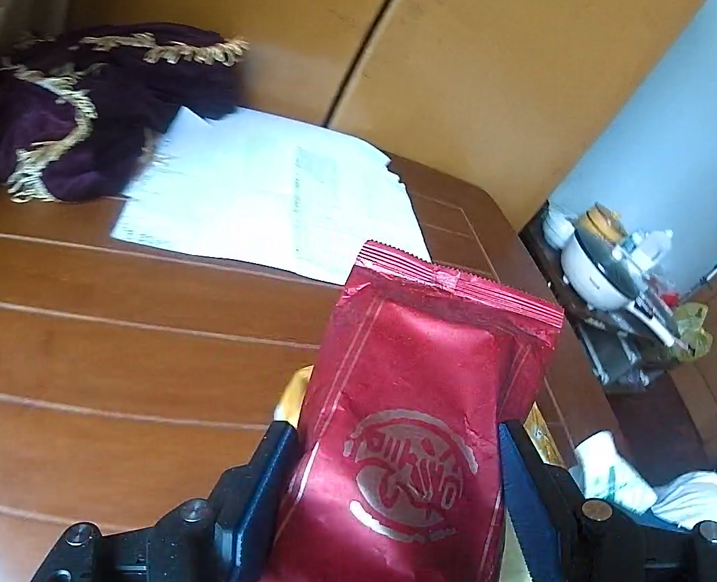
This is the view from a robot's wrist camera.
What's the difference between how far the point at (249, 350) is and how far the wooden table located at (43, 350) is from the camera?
6.9 cm
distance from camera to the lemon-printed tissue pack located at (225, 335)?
I can't see the lemon-printed tissue pack here.
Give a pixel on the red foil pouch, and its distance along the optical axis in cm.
(409, 486), 9.1 cm
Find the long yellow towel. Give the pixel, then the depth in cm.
I can't spot any long yellow towel.
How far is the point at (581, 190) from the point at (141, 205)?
155.1 cm
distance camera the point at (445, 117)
56.1 cm
